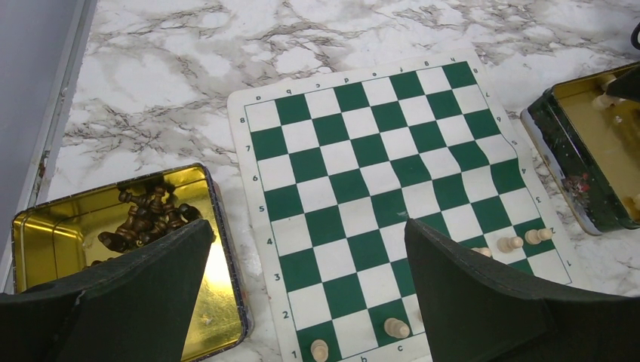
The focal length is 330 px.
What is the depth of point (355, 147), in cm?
38.2
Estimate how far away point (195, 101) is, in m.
0.390
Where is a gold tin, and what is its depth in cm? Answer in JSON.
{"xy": [59, 226], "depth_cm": 31.9}
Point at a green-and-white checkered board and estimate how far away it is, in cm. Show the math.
Position in the image: (383, 145)
Endpoints: (257, 241), (537, 178)
Apparent span = √((537 − 257)² + (241 − 178)²) = 287 px
Physical span ≈ 33.2 cm
Distance = focal length × physical span / apparent span = 330 × 33.2 / 287 = 38.2 cm
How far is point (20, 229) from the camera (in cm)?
28.1
